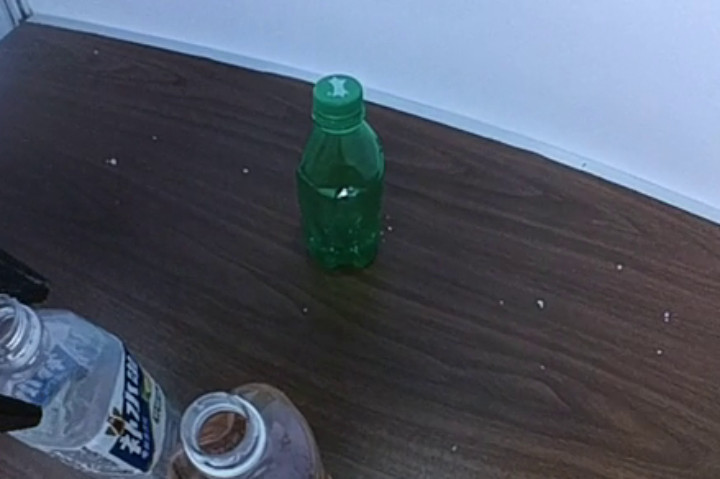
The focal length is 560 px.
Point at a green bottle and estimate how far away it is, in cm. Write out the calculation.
Location: (341, 166)
Endpoints: (297, 172), (382, 172)
Apparent size = 382 - 297 = 85 px
True size ~ 5.5 cm
Depth = focal length * true size / apparent size = 560 * 5.5 / 85 = 36.2 cm
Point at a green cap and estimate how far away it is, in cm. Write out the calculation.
Location: (338, 109)
Endpoints: (314, 101), (363, 101)
Apparent size = 363 - 314 = 49 px
True size ~ 2.8 cm
Depth = focal length * true size / apparent size = 560 * 2.8 / 49 = 32.0 cm
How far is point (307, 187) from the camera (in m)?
0.358
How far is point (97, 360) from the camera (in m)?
0.228
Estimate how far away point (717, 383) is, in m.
0.384
